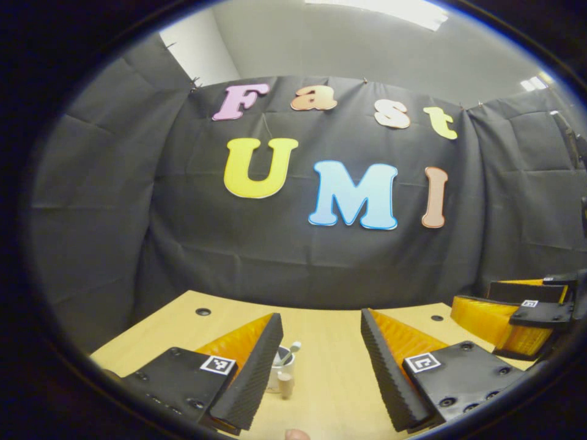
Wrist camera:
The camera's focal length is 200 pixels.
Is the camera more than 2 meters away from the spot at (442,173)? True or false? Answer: False
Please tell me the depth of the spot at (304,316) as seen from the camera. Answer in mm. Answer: 721 millimeters
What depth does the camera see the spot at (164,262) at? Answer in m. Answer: 0.947 meters
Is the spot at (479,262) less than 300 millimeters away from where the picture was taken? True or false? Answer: False
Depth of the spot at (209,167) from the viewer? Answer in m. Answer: 0.976 meters
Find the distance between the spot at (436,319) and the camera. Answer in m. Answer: 0.575 meters
